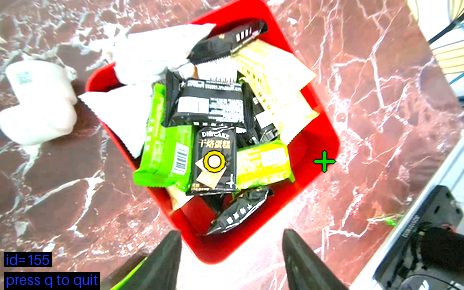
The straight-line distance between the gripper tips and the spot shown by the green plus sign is fourteen centimetres.
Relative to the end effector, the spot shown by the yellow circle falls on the left.
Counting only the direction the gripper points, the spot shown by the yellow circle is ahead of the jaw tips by seven centimetres.
